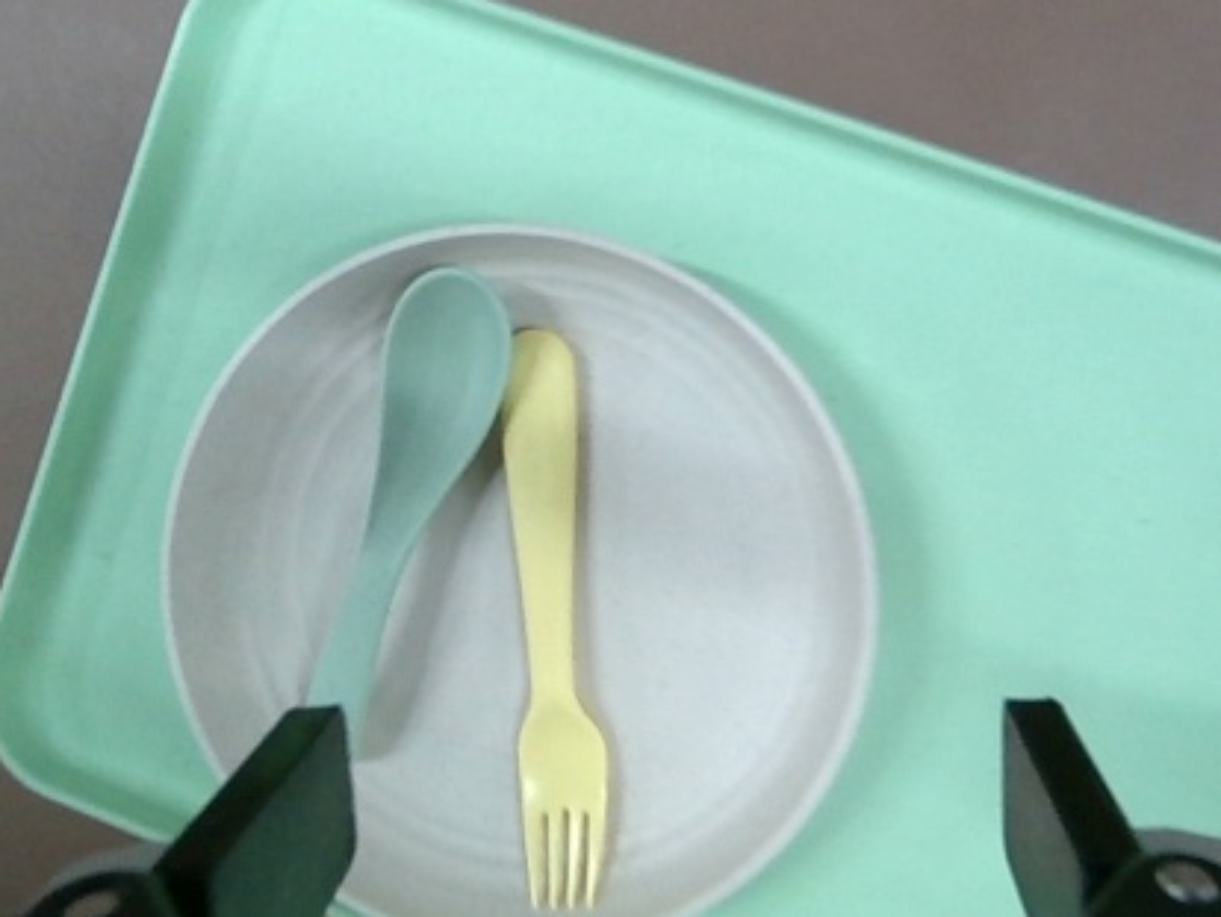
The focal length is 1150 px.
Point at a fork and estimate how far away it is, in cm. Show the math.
Pixel: (558, 747)
Endpoints: (543, 330), (570, 907)
Apparent size = √((570 − 543)² + (907 − 330)²) = 578 px
Actual size ≈ 16.2 cm
Distance from the camera = focal length × actual size / apparent size = 1150 × 16.2 / 578 = 32.2 cm
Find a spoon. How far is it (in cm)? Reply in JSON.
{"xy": [446, 334], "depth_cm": 31.4}
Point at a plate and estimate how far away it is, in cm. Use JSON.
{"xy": [724, 573], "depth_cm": 32.2}
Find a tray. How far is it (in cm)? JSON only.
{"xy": [1169, 467], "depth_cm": 31.2}
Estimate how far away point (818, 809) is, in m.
0.323
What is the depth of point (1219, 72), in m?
0.312
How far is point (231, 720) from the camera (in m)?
0.318
